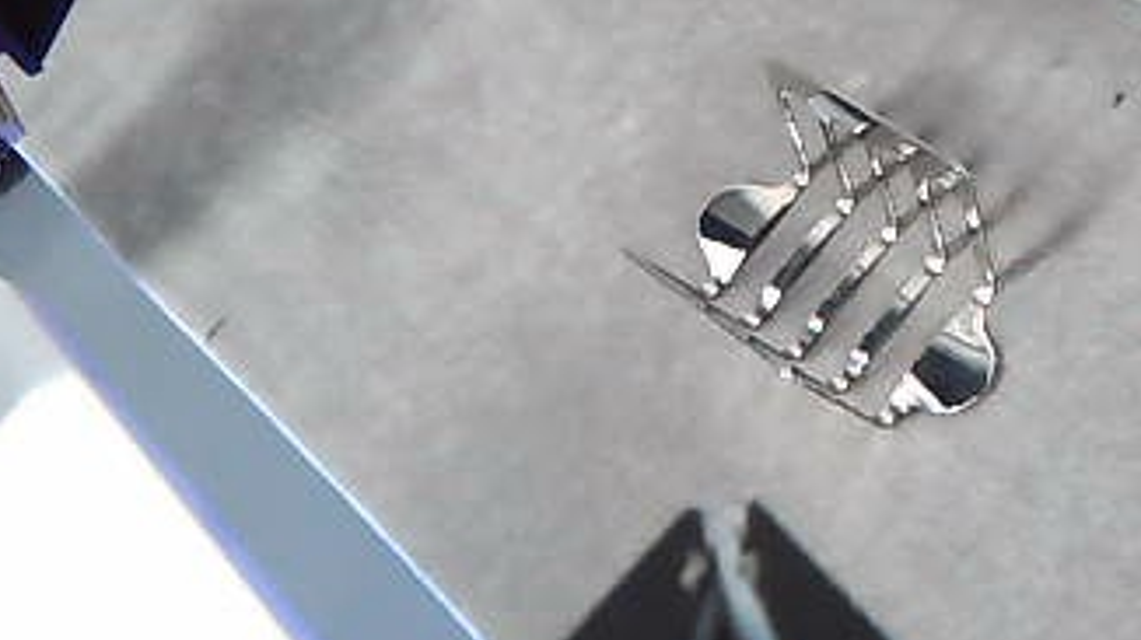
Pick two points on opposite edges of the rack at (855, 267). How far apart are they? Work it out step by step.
Real size ≈ 8.3 cm
Edge pixels: (782, 366), (933, 152)
Size in pixels = √((933 - 782)² + (366 - 152)²) = 262 px
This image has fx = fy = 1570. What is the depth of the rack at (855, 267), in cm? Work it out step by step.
Depth = focal length · real size / size in pixels = 1570 · 8.3 / 262 = 49.7 cm
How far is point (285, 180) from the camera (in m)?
0.59
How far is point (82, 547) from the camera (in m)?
0.55
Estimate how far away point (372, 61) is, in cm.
59.7
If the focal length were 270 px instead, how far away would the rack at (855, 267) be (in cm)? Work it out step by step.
Depth = focal length · real size / size in pixels = 270 · 8.3 / 262 = 8.6 cm
